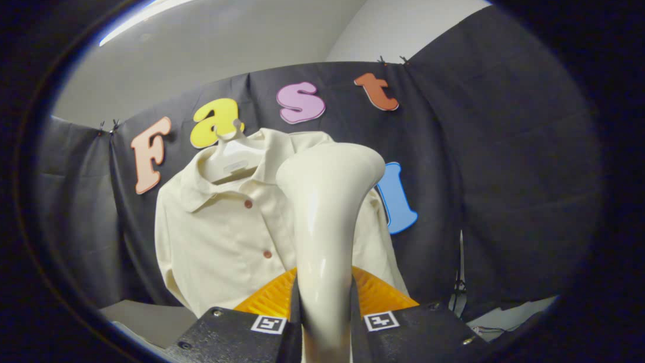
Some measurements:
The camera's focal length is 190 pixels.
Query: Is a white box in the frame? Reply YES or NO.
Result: NO.
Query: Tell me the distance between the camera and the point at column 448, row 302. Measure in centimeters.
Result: 65.3 cm.
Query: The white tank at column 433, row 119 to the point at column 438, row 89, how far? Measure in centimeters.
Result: White tank not found.
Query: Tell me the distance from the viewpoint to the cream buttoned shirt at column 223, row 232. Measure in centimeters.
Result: 27.2 cm.
